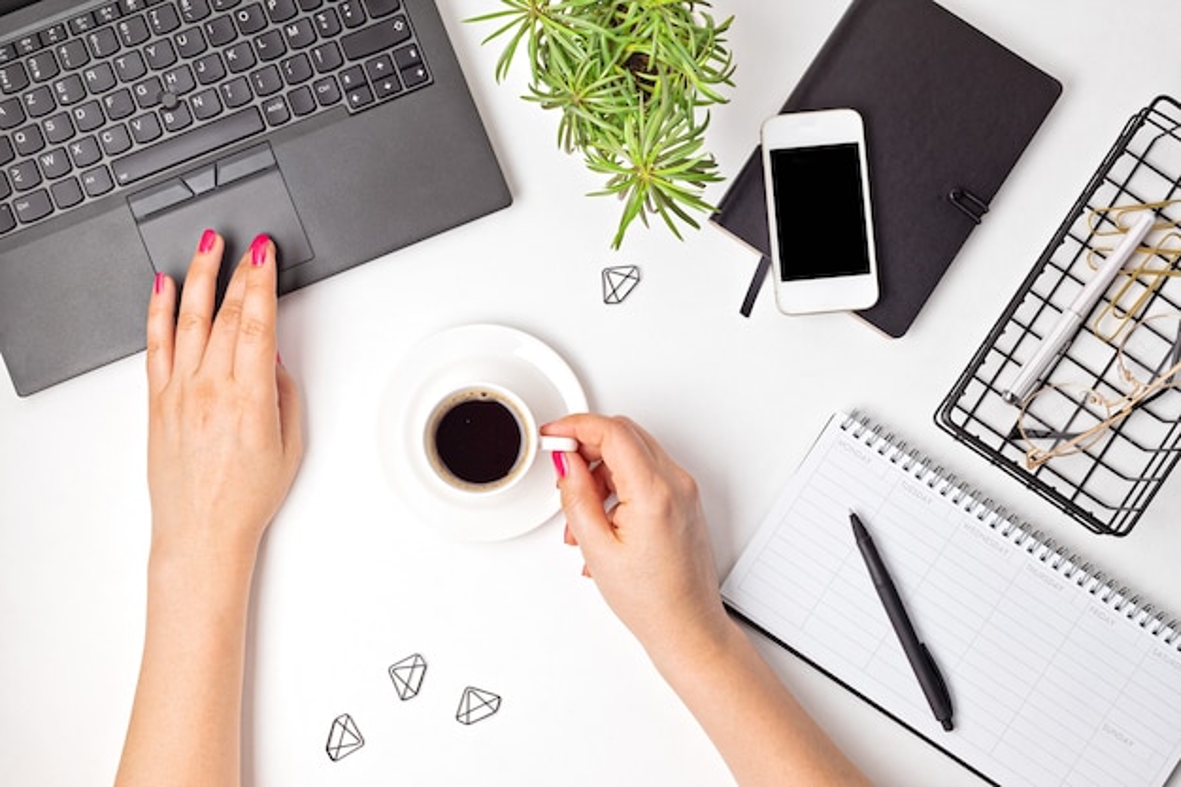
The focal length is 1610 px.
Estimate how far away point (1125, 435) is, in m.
0.943
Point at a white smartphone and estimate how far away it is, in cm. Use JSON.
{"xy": [819, 212], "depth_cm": 93.6}
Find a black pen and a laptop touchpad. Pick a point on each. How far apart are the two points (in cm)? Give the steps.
Black pen: pixel (904, 627), depth ~ 94.8 cm
Laptop touchpad: pixel (223, 210), depth ~ 92.6 cm
Gap in the image plane ~ 46.4 cm
Depth gap = 94.8 - 92.6 = 2.2 cm
Straight-line distance = sqrt(gap in the image plane**2 + depth gap**2) = sqrt(46.4**2 + 2.2**2) = 46.5 cm
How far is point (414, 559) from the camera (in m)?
0.949
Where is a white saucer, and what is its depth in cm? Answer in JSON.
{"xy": [448, 376], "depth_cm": 93.3}
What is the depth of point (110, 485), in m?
0.952
